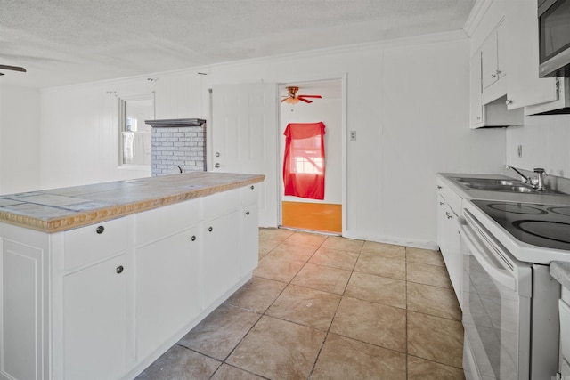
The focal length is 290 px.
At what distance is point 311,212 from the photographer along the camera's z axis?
5.41 meters

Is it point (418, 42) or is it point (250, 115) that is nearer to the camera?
point (418, 42)

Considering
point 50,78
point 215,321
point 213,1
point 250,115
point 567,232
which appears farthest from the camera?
point 50,78

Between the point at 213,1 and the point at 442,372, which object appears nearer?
the point at 442,372

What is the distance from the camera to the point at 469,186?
220 centimetres

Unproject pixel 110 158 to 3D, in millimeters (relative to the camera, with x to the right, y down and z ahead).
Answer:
(-3395, -608, 5648)

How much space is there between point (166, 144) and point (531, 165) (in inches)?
190

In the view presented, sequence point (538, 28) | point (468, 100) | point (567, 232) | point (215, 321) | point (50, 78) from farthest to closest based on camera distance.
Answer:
point (50, 78) > point (468, 100) > point (215, 321) > point (538, 28) > point (567, 232)

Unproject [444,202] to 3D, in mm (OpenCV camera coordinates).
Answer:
(1466, 114, 2656)

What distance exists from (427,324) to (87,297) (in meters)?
1.92

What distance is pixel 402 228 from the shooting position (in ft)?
11.5

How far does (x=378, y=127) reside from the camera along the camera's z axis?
3.54 metres

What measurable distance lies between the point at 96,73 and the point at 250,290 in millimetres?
4880

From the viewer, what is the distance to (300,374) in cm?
149

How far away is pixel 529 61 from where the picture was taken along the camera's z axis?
60.8 inches

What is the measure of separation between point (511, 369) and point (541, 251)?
37 cm

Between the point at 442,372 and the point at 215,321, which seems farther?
the point at 215,321

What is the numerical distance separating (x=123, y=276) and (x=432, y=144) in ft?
10.8

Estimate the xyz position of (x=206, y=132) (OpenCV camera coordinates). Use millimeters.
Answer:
(-1260, -925, 4629)

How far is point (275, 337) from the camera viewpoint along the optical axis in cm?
177

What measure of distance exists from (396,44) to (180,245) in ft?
10.8

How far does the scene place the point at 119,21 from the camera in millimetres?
3006

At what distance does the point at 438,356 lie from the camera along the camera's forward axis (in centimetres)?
160
